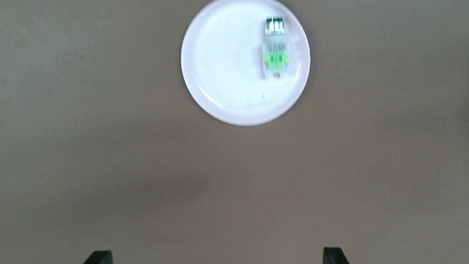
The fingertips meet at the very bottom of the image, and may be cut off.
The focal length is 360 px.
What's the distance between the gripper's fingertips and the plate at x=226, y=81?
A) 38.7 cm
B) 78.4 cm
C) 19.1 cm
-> A) 38.7 cm
